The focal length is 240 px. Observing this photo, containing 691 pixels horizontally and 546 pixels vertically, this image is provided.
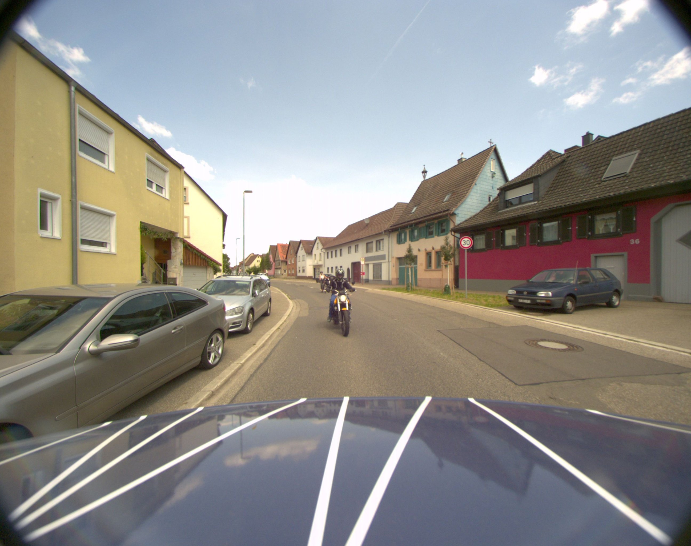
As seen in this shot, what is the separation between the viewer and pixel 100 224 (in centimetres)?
780

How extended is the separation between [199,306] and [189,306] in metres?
0.23

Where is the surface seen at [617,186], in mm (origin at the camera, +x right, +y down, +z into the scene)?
(11600, -3807, 10401)

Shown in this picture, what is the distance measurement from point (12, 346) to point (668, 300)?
677 inches

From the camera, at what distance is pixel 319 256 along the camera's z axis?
48753mm

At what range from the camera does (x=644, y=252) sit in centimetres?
965

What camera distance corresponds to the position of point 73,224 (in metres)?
6.70

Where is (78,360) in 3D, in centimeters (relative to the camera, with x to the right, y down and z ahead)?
(-225, 71, 204)

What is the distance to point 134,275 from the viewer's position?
29.7 feet

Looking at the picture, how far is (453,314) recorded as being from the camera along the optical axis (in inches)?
351

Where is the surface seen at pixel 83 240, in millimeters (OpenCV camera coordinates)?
(-7821, -1046, 7199)

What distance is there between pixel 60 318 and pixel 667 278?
1656 centimetres

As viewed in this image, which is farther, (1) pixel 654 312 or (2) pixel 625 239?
(2) pixel 625 239

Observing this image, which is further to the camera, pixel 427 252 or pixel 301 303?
pixel 427 252

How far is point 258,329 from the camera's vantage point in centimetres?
745

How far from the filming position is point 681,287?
8.97 metres

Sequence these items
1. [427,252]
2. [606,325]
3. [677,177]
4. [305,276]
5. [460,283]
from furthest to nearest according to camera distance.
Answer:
[305,276] → [427,252] → [460,283] → [677,177] → [606,325]

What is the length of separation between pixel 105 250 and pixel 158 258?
14.6 feet

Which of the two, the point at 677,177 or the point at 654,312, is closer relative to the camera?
the point at 654,312

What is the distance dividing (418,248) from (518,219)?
32.0 ft

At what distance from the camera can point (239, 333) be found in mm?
5870

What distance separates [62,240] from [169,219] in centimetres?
500

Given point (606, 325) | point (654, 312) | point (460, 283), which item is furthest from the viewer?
point (460, 283)
